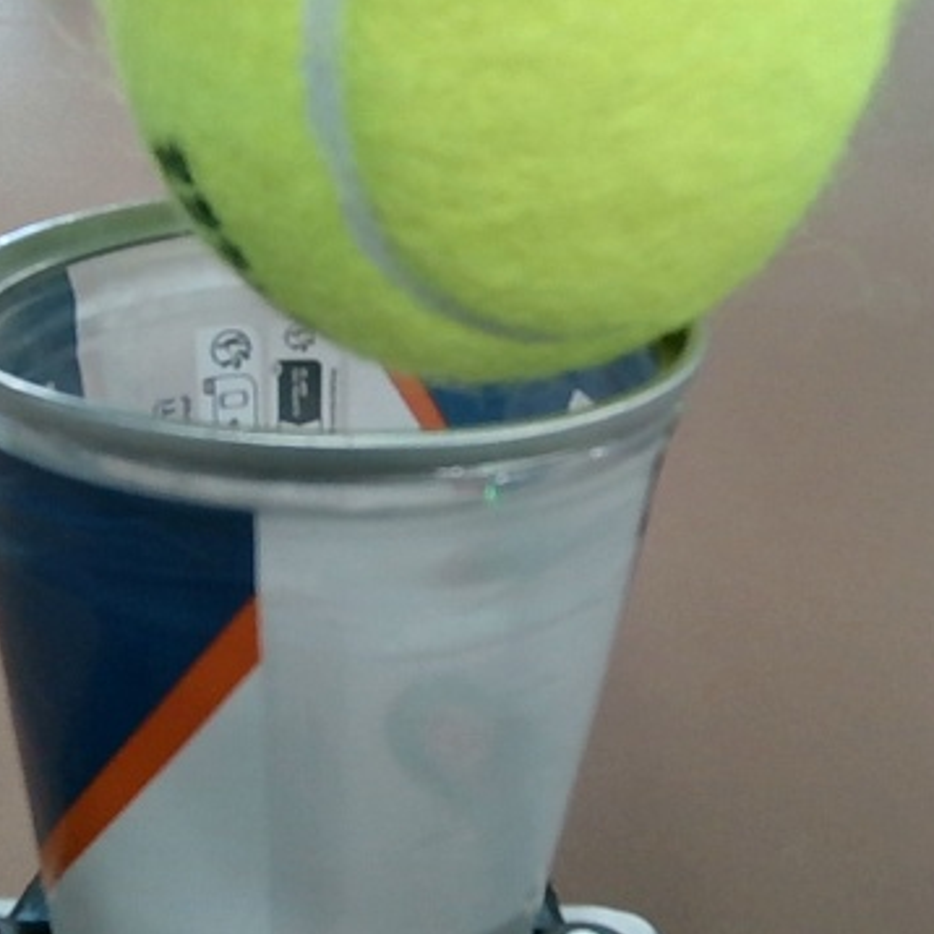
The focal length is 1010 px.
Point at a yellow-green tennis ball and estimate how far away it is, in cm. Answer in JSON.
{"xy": [494, 118], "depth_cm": 6.6}
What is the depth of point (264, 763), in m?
0.09
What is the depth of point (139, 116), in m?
0.08
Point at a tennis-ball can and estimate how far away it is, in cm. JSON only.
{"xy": [309, 588], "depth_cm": 8.0}
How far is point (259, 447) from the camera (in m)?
0.07
